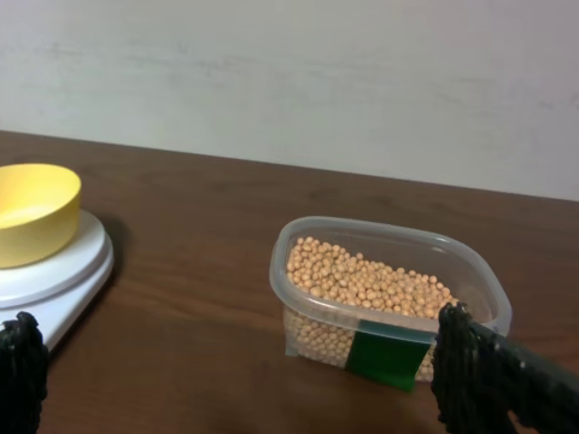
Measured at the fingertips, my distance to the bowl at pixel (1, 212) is 36 cm.
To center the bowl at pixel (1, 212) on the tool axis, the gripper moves 22 cm left and 8 cm down.
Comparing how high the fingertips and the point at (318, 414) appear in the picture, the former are higher.
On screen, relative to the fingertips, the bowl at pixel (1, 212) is higher.
